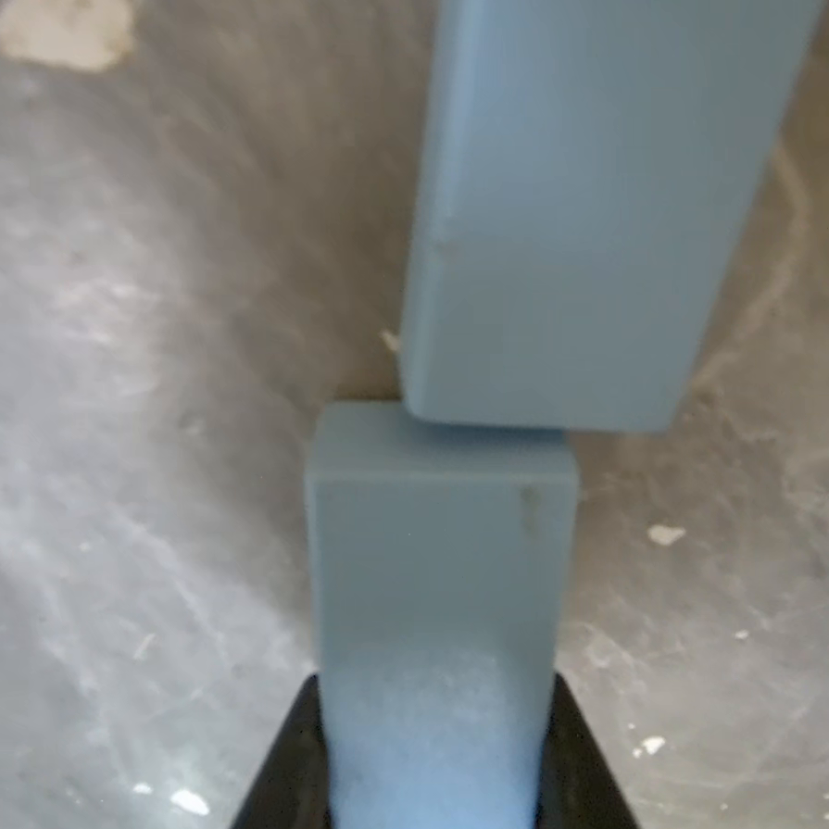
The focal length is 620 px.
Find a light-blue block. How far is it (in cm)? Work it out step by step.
Pixel: (447, 759)
Edges: (316, 620), (554, 649)
Apparent size = √((554 − 316)² + (649 − 620)²) = 240 px
Physical size ≈ 2.9 cm
Distance = focal length × physical size / apparent size = 620 × 2.9 / 240 = 7.5 cm
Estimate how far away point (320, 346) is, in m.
0.07
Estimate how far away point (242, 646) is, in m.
0.10
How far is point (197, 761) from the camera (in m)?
0.11
